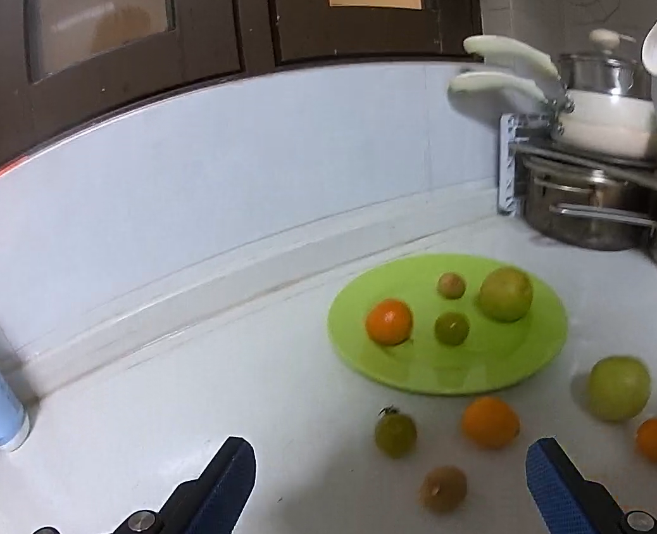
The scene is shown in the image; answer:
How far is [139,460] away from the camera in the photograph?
257mm

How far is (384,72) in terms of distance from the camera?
43.9 centimetres

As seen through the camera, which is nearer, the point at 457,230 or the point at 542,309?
the point at 542,309

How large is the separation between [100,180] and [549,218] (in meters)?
0.55

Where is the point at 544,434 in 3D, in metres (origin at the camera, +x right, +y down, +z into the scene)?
(0.144, 0.110, 0.214)

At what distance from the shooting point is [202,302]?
1.393 ft

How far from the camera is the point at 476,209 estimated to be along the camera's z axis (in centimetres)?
56.3

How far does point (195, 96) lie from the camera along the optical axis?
1.186ft

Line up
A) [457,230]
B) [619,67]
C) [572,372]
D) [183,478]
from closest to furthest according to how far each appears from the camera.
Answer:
[183,478] < [572,372] < [619,67] < [457,230]

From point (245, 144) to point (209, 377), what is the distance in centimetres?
24.2

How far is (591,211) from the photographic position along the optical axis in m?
0.39

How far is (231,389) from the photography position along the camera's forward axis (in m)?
0.32

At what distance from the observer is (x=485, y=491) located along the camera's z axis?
18.8 centimetres

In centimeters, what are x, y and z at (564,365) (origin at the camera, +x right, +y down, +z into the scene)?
(19.2, 7.5, 26.8)

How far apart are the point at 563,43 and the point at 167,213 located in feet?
2.07

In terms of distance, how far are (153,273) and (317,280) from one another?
0.635 feet

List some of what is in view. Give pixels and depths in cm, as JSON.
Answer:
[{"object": "lime green plate", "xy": [539, 343], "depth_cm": 27.9}, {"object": "small brownish fruit", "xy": [444, 487], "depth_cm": 17.7}, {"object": "green tomato", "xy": [395, 433], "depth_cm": 22.0}, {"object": "green apple", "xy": [618, 387], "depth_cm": 19.2}]
